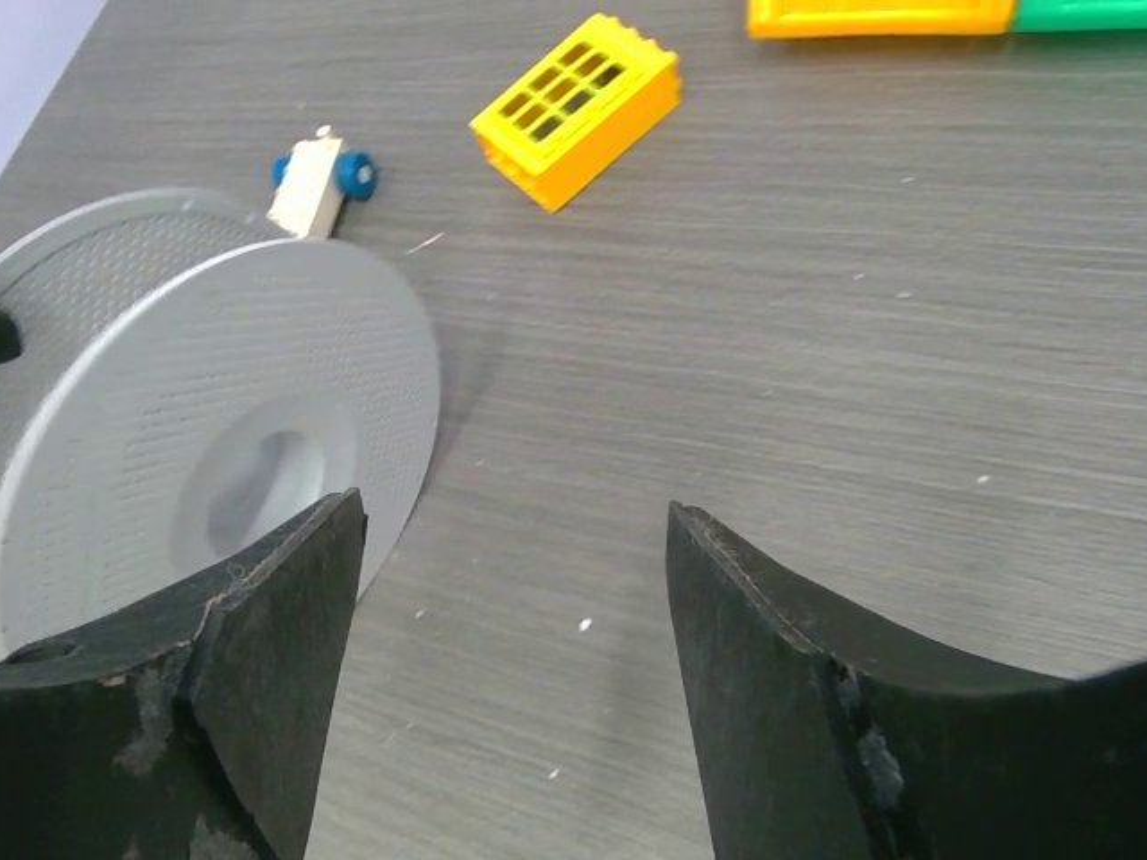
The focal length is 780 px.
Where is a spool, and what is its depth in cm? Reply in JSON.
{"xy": [212, 395], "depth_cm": 24.2}
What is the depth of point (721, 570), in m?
0.108
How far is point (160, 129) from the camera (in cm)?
58.1
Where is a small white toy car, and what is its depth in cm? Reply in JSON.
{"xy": [323, 174], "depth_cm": 46.1}
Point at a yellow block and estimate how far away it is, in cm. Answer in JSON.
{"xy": [597, 94], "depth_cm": 40.8}
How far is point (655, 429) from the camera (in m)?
0.362
